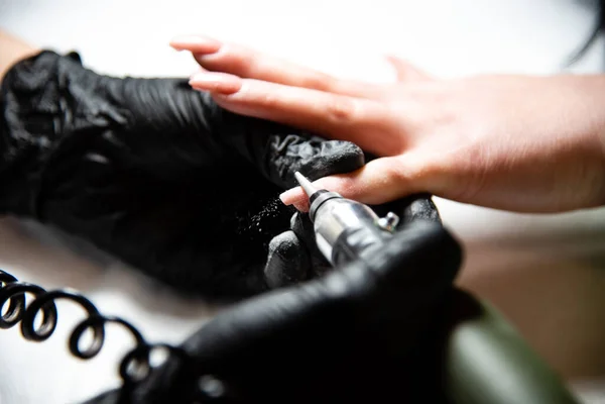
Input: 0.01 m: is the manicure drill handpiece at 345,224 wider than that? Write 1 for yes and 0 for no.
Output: 1
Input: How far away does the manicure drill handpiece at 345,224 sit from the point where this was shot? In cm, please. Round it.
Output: The manicure drill handpiece at 345,224 sits about 23 cm away.
